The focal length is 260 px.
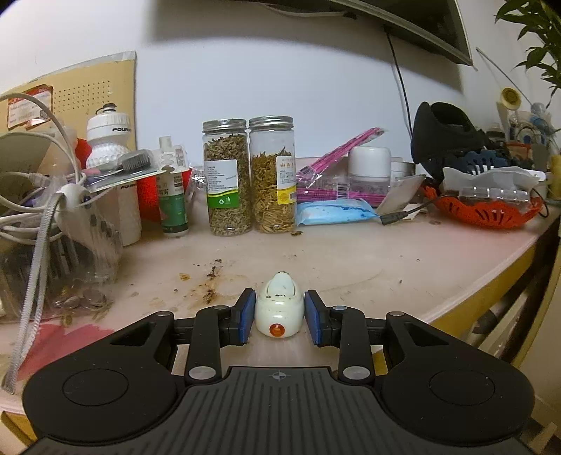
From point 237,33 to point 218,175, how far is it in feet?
1.14

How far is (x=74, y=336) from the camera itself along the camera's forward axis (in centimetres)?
13.3

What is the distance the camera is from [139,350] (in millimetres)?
65

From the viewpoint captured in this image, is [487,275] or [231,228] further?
[231,228]

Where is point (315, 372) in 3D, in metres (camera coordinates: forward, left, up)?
(0.061, -0.010, -0.036)

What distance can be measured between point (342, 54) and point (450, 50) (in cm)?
39.0

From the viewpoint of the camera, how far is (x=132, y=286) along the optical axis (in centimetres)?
20.8

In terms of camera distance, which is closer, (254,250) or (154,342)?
(154,342)

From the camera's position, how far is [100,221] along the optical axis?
0.18m

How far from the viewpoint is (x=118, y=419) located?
38 mm

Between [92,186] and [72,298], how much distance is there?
0.400ft

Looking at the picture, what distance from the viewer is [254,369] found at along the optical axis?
0.06 meters

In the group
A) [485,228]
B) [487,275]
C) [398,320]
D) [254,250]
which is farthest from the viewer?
[485,228]

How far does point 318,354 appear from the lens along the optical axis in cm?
13.3

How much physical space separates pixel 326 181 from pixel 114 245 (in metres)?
0.33

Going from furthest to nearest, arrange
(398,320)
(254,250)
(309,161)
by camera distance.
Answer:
(309,161) → (254,250) → (398,320)

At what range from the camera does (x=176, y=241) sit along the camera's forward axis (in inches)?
12.68

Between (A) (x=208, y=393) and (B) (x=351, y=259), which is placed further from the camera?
(B) (x=351, y=259)

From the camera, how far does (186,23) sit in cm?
36.2

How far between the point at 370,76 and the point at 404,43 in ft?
0.69

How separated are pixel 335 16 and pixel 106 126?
0.56m

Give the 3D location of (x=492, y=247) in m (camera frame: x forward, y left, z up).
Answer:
(0.248, -0.270, -0.015)

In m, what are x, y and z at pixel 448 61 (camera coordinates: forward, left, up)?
(0.610, -0.593, 0.610)
